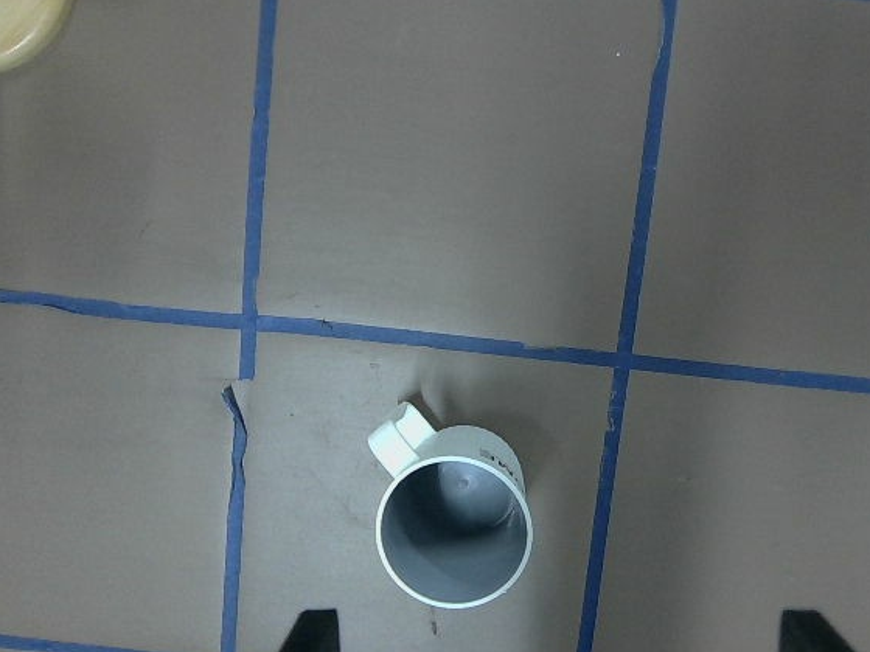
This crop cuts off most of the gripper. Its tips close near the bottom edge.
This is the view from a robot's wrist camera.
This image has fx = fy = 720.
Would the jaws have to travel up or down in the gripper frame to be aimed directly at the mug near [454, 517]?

down

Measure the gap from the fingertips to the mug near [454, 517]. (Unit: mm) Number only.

325

